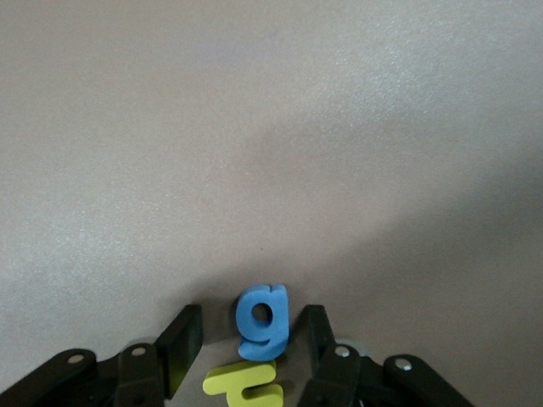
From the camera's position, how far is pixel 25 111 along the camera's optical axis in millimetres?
146

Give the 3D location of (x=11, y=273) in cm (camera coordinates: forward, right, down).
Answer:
(15.0, -12.1, 3.0)

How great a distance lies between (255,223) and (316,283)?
0.040 m

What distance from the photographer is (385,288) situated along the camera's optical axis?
6.03 inches

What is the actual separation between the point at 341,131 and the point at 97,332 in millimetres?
146

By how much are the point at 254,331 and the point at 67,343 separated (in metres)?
0.088

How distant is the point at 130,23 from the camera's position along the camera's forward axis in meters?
0.144

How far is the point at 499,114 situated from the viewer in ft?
0.489

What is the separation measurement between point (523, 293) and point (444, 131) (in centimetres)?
8.6

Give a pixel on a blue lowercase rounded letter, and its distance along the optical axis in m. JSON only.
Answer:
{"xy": [263, 321], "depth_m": 0.151}

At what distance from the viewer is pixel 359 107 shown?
0.486 feet

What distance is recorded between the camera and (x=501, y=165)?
0.151 m

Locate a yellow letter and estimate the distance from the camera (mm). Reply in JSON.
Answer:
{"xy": [246, 381], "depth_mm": 147}

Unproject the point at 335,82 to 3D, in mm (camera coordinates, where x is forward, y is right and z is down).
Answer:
(147, 28, -56)

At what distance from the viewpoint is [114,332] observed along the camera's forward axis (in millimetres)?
152

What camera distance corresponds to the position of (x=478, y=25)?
0.147 m
